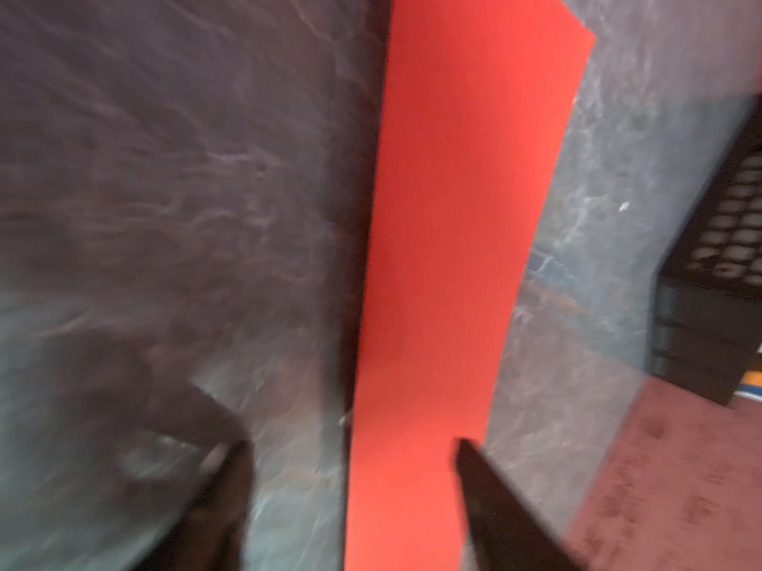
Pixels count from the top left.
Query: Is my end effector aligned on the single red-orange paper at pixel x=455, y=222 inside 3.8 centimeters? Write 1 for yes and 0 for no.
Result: 0
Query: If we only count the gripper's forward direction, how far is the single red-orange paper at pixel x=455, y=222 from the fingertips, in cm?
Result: 5.3 centimeters
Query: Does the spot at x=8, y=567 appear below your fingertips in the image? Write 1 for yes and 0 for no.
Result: 1
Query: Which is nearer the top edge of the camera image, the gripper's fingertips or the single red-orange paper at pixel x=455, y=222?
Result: the single red-orange paper at pixel x=455, y=222
